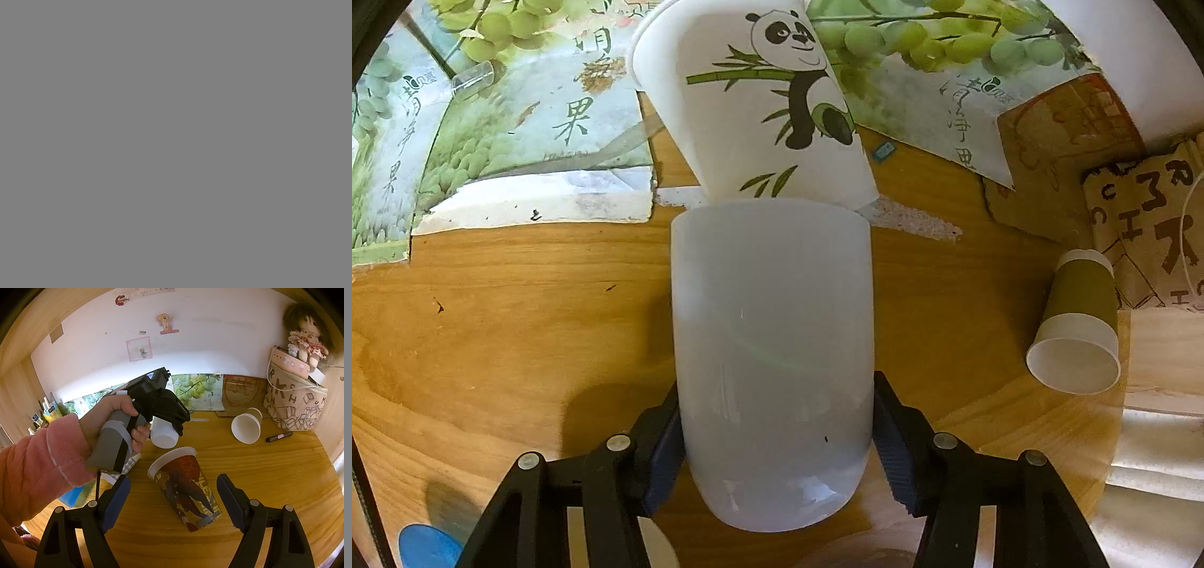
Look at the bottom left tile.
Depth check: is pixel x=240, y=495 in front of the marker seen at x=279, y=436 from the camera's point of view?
yes

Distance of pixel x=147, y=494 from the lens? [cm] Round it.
23 cm

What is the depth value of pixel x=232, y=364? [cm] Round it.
31 cm

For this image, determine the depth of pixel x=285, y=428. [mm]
282 mm

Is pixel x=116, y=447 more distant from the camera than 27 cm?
no

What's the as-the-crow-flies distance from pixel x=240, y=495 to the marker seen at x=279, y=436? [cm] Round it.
29 cm

